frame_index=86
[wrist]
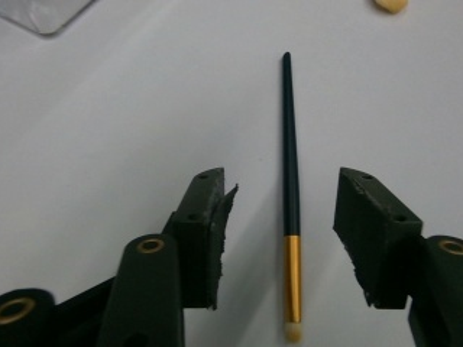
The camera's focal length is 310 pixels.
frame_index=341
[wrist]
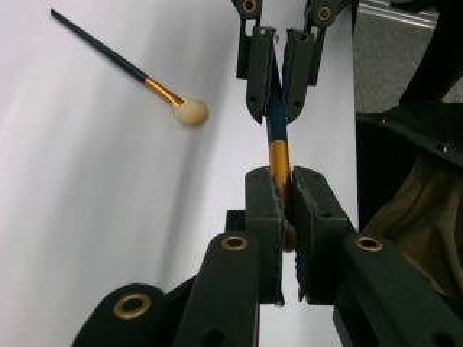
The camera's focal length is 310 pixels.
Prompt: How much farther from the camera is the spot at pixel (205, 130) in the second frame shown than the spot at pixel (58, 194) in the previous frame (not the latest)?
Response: 9.2cm

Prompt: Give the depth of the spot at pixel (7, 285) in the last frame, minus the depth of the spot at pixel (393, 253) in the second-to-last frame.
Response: 12.8cm

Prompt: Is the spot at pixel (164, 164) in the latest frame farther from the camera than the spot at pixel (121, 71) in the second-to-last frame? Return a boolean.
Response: True

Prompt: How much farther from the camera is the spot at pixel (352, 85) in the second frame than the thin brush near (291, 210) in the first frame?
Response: 12.9cm

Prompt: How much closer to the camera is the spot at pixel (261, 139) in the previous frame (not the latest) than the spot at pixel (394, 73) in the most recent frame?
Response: 97.5cm

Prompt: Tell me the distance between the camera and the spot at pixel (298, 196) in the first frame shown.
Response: Approx. 15.0cm

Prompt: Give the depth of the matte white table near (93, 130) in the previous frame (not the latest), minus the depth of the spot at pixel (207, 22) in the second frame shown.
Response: -11.8cm

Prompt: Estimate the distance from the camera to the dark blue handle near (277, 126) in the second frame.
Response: Approx. 12.3cm

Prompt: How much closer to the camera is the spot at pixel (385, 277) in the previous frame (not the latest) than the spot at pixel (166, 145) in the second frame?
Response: 16.6cm

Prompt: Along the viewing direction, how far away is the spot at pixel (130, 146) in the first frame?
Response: Approx. 16.4cm

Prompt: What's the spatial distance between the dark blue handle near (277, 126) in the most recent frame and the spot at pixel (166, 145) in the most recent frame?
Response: Approx. 13.4cm

